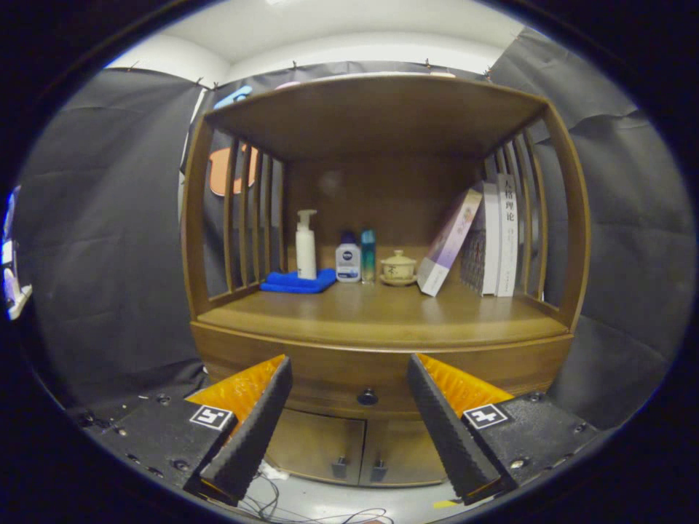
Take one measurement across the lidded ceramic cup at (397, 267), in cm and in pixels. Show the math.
Real size ≈ 8.1 cm
Opposite edges: (380, 267), (416, 268)
Size in the image = √((416 - 380)² + (268 - 267)²) = 36 px
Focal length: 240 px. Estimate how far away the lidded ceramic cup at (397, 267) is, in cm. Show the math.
Depth = focal length · real size / size in the image = 240 · 8.1 / 36 = 54.0 cm
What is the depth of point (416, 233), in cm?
55.7
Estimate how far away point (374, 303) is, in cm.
39.2
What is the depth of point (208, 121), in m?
0.26
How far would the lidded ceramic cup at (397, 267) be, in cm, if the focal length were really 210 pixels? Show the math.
Depth = focal length · real size / size in the image = 210 · 8.1 / 36 = 47.2 cm
